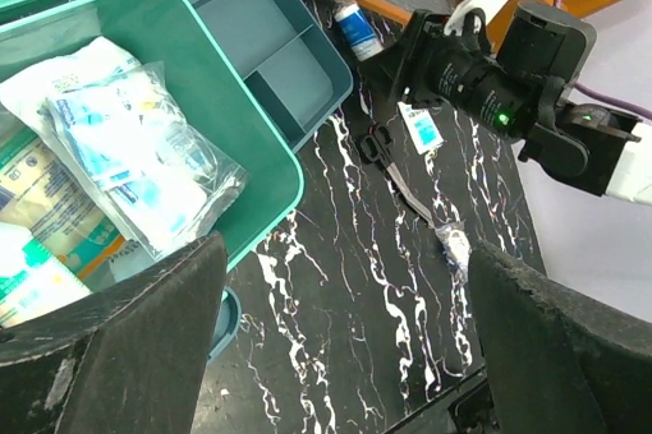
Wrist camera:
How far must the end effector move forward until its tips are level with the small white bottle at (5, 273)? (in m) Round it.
Close to 0.05 metres.

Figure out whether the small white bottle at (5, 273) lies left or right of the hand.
My answer: left.

